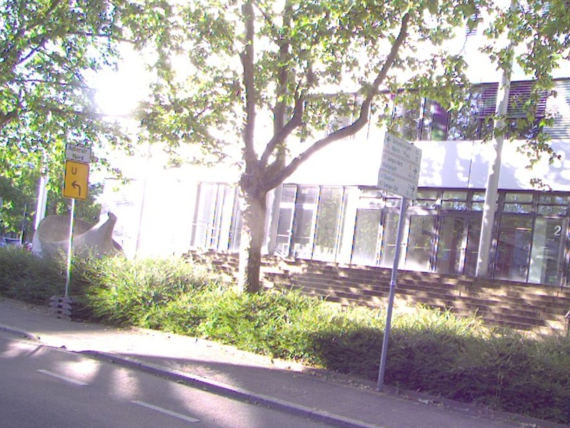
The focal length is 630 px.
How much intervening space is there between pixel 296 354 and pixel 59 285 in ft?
21.2

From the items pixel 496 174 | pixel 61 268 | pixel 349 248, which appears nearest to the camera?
pixel 61 268

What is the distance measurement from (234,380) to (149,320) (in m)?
4.28

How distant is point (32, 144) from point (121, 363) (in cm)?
1685

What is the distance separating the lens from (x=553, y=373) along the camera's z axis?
7.93 metres

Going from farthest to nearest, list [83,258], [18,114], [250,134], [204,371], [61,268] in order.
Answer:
[18,114]
[83,258]
[61,268]
[250,134]
[204,371]

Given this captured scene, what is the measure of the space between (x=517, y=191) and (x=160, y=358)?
50.8ft

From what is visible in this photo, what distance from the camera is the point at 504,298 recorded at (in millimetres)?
15914

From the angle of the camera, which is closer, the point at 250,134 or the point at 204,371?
the point at 204,371

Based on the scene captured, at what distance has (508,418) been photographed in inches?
305

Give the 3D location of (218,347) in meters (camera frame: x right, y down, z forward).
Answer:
(-1.15, 2.29, 11.38)

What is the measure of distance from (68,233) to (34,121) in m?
5.81

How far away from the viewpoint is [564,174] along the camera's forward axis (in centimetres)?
2029

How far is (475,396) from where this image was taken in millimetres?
8295

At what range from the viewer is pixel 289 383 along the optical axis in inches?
355

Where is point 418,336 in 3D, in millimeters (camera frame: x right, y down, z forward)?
(2076, 1825, 9563)

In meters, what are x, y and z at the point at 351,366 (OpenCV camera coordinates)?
(1.03, 2.28, 9.61)

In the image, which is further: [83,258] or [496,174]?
[496,174]

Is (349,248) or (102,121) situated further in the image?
(349,248)

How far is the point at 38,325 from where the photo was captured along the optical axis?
1269 cm

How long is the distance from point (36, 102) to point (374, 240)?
43.9 feet

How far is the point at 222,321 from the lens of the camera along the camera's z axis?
1149 cm

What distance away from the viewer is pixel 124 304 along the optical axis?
43.0ft
